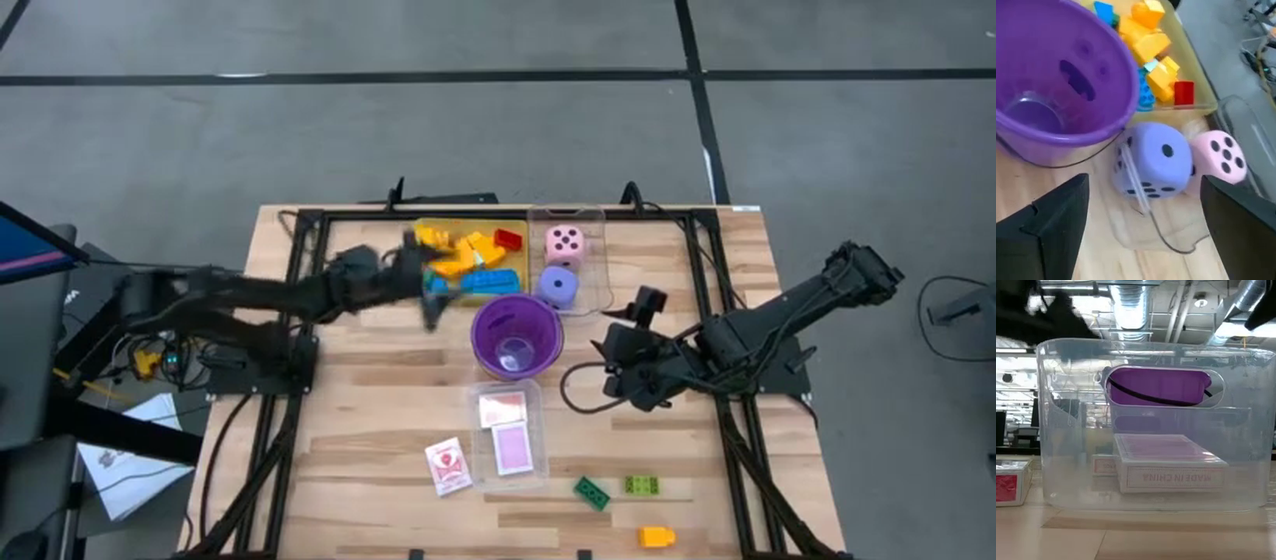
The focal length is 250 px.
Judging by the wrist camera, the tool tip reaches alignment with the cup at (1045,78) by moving up.
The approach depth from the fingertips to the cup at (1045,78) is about 24.2 centimeters.
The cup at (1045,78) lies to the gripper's left.
